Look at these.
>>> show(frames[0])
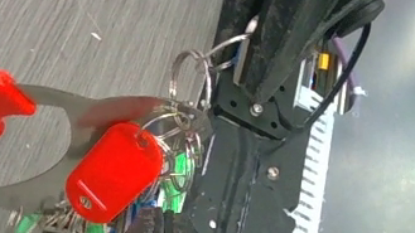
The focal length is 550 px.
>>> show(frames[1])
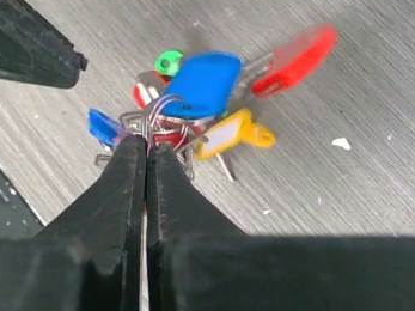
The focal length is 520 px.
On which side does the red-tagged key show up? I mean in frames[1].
right
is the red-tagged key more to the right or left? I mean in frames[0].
left
